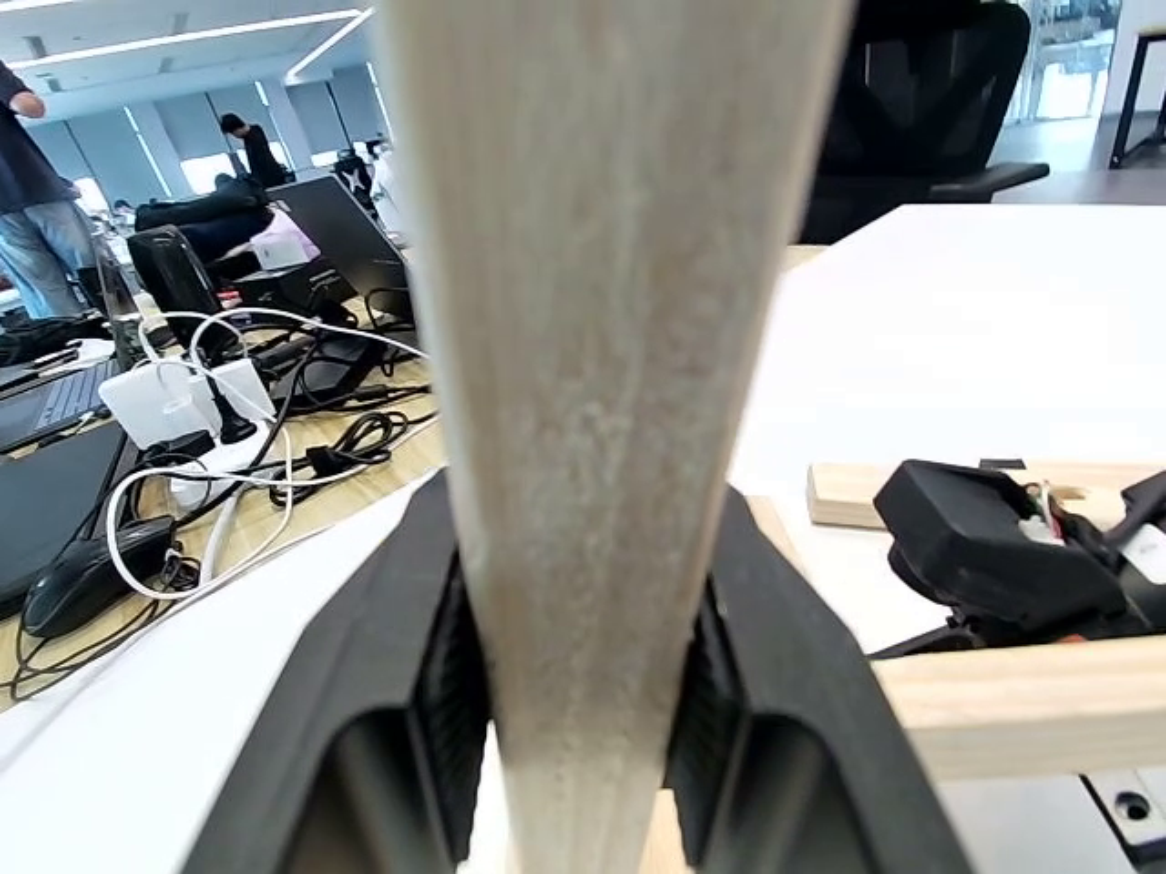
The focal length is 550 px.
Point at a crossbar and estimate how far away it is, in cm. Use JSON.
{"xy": [1021, 707], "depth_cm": 10.4}
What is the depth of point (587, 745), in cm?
6.9
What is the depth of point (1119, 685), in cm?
10.5
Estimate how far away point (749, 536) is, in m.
0.069
